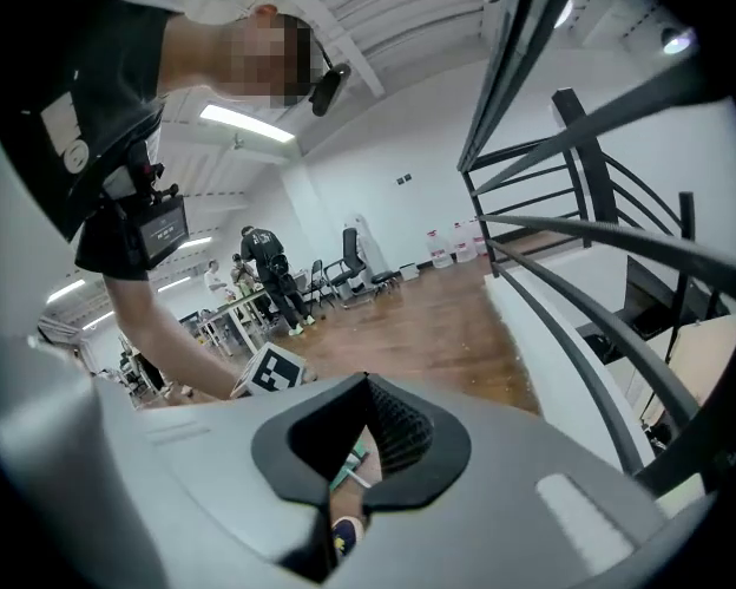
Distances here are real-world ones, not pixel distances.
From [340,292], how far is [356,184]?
162.3 cm

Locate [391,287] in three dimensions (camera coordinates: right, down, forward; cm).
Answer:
(30.5, -9.4, 234.5)

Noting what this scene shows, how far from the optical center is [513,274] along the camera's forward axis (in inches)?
41.47

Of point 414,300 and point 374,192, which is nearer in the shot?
point 414,300

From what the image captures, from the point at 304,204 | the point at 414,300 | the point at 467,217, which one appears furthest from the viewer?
the point at 304,204

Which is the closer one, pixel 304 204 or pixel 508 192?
pixel 508 192

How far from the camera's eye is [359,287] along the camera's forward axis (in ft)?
9.478

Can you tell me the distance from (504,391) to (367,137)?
299.5cm

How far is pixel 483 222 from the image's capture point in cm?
102.5

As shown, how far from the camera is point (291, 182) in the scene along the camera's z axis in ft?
8.120

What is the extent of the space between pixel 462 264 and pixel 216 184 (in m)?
4.079

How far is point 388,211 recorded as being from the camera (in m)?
2.380

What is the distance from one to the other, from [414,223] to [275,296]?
2.060 m

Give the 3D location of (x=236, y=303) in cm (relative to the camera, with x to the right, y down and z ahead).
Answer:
(-152.3, 11.7, 179.7)

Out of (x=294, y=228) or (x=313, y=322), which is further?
(x=294, y=228)

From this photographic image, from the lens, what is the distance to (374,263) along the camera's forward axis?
8.153 feet

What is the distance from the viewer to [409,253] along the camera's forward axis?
2.530 meters

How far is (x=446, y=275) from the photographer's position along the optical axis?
6.270ft

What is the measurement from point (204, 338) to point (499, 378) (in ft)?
23.724

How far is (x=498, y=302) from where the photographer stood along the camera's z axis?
97.0cm

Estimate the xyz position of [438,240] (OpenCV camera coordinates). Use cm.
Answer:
(90.2, -69.5, 214.6)

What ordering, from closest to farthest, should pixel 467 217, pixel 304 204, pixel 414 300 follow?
pixel 414 300
pixel 467 217
pixel 304 204

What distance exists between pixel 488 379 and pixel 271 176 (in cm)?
399.9
